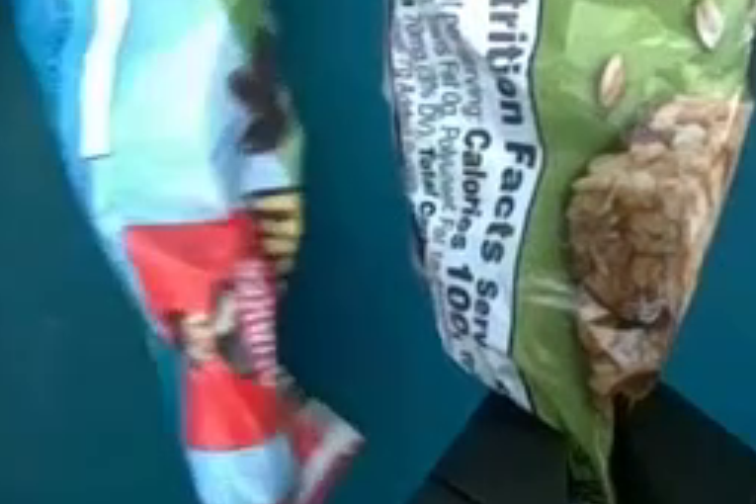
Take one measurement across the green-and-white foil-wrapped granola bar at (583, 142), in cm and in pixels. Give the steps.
Physical size: about 3.0 cm
Edges: (395, 141), (741, 144)
Apparent size = sqrt((741 - 395)^2 + (144 - 141)^2) = 346 px
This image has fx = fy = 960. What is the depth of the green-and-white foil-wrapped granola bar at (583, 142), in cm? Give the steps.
Depth = focal length * physical size / apparent size = 960 * 3.0 / 346 = 8.3 cm
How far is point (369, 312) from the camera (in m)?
0.155
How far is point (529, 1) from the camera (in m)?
0.078
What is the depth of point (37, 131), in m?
0.143
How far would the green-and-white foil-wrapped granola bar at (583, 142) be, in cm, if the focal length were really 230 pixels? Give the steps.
Depth = focal length * physical size / apparent size = 230 * 3.0 / 346 = 2.0 cm
